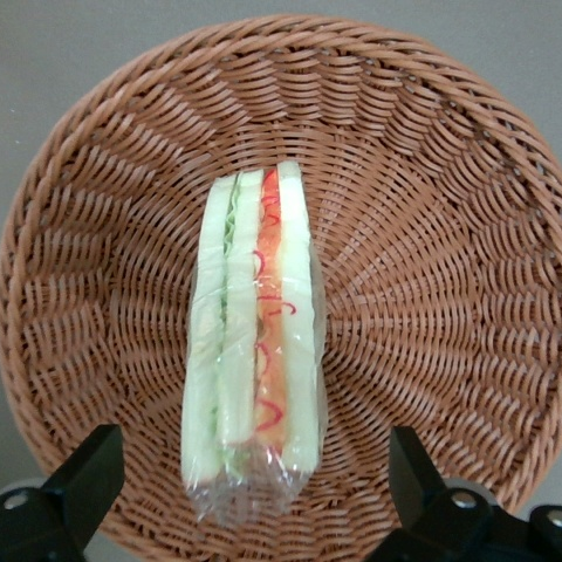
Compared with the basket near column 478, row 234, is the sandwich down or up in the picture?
Down.
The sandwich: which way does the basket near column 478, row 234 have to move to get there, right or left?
Left.
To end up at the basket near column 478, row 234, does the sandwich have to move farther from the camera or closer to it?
Farther.
